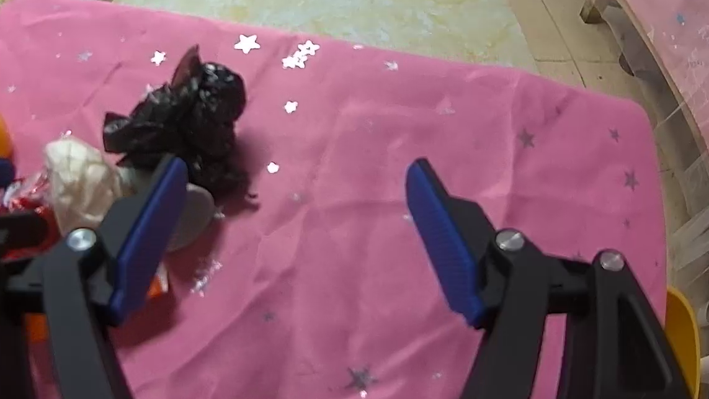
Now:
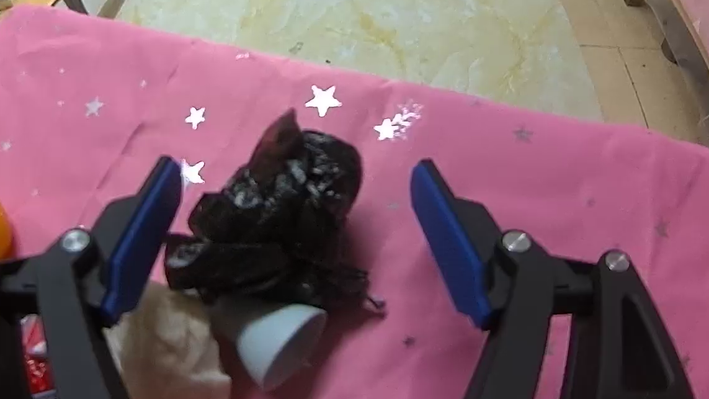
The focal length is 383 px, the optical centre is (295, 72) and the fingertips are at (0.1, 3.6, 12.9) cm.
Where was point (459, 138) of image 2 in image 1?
[344, 68]
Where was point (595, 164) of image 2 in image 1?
[456, 86]
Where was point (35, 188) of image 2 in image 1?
[33, 114]
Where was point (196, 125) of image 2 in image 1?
[158, 63]
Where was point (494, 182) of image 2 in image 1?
[368, 98]
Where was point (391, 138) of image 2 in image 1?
[292, 67]
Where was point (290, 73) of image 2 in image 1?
[226, 28]
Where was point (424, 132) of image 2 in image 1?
[318, 64]
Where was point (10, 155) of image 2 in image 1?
[13, 94]
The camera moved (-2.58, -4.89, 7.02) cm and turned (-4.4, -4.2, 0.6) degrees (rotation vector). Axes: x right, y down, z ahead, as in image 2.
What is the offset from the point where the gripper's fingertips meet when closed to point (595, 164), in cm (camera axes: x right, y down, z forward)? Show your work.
In image 1: (456, 86)
Lens distortion: too large to triangulate
Estimated depth ≈ 12.7 cm
Right of the camera ≈ 13.2 cm
Down from the camera ≈ 4.1 cm
From the fingertips = (right, down, depth) - fingertips = (13.2, 4.1, 12.7) - (0.1, 3.6, 12.9) = (13.1, 0.5, -0.2) cm
Between the fingers? no
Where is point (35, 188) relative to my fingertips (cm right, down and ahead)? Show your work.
In image 1: (33, 114)
Lens distortion: too large to triangulate
Estimated depth ≈ 16.3 cm
Right of the camera ≈ -13.9 cm
Down from the camera ≈ 6.3 cm
From the fingertips = (right, down, depth) - fingertips = (-13.9, 6.3, 16.3) - (0.1, 3.6, 12.9) = (-14.0, 2.7, 3.4) cm
Between the fingers? no
